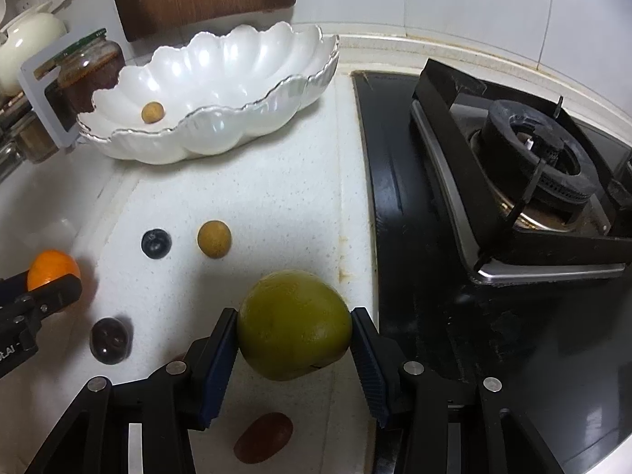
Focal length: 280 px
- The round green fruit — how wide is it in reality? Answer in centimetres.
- 4.3cm
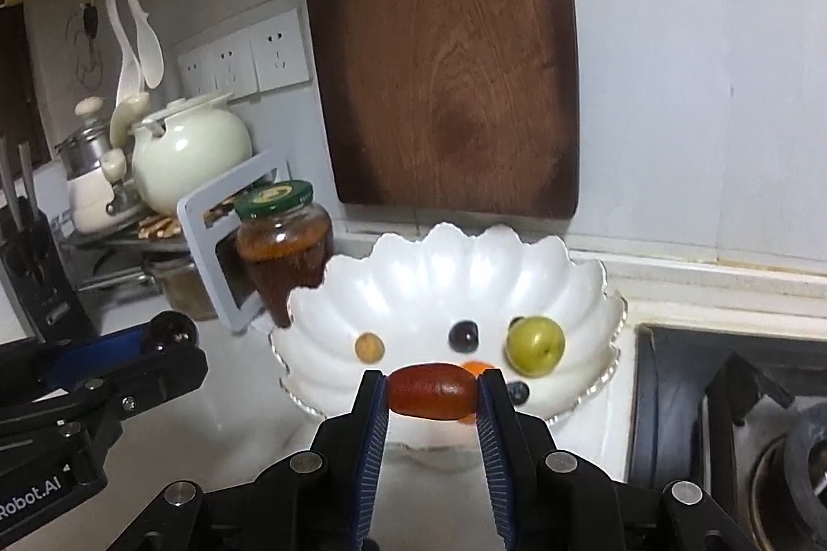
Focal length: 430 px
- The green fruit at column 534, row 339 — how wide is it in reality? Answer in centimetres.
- 4.6cm
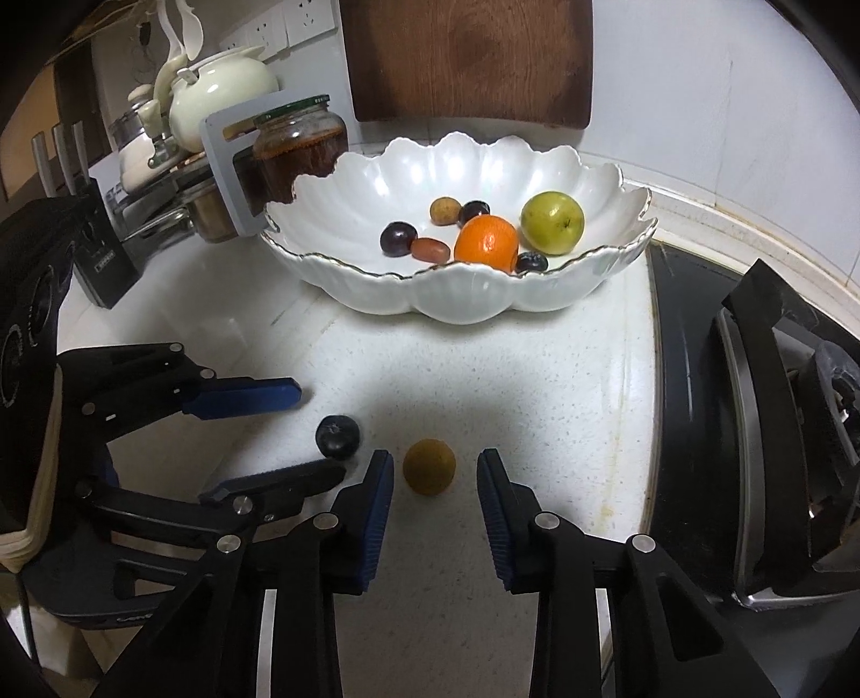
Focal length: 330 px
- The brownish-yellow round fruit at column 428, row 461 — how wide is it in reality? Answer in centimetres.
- 2.2cm
